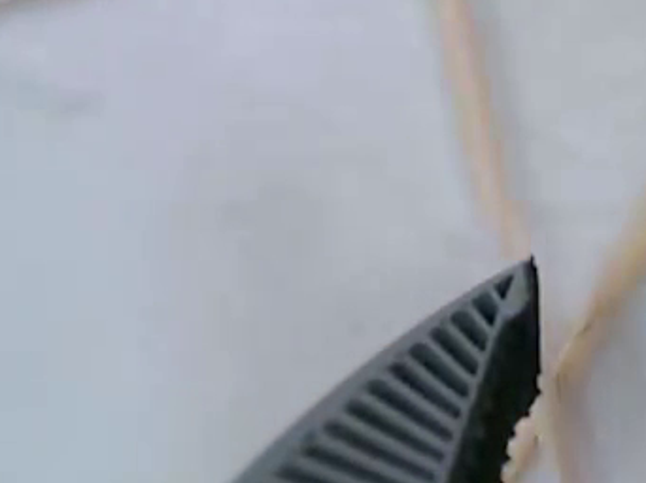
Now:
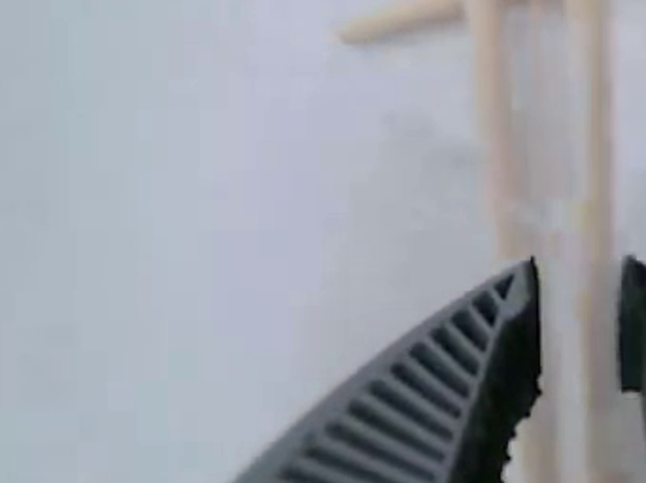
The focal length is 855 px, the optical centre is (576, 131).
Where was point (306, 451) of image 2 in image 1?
on the gripper
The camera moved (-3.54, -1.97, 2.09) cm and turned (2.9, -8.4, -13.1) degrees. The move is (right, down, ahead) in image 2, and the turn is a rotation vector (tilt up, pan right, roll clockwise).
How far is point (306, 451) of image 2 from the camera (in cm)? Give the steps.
In image 1: it moves with the camera, so can't triangulate
Estimated depth ≈ 9.2 cm
